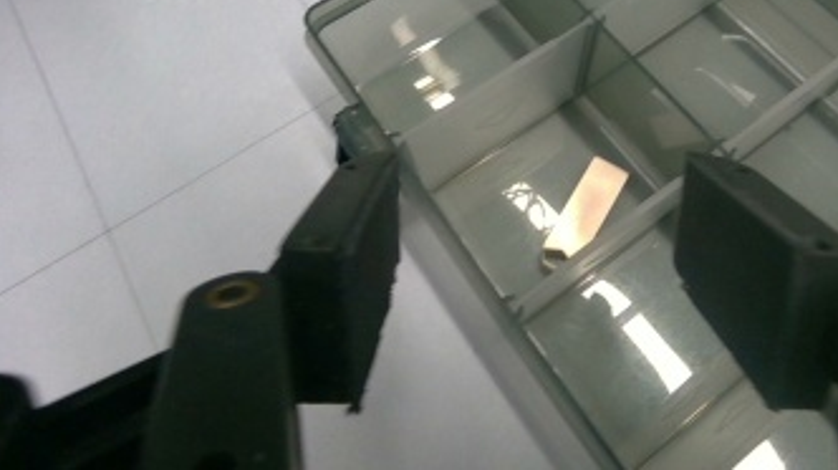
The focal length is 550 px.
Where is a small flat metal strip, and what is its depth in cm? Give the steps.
Position in the image: (581, 210)
Edges: (561, 256), (611, 165)
Size in the image = √((611 − 561)² + (256 − 165)²) = 104 px
True size ≈ 3.2 cm
Distance from the camera = focal length × true size / size in the image = 550 × 3.2 / 104 = 16.9 cm
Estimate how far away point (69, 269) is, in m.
0.169
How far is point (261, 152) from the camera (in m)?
0.181
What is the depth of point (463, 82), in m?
0.187
